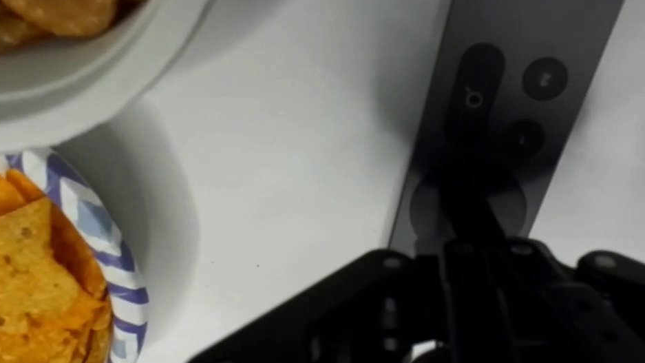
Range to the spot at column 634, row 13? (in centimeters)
13.8 centimeters
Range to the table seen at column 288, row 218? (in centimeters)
19.0 centimeters
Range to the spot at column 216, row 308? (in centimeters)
21.6 centimeters
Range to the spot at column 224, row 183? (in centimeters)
18.7 centimeters
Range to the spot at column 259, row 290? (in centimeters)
20.9 centimeters
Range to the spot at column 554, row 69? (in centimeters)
14.4 centimeters
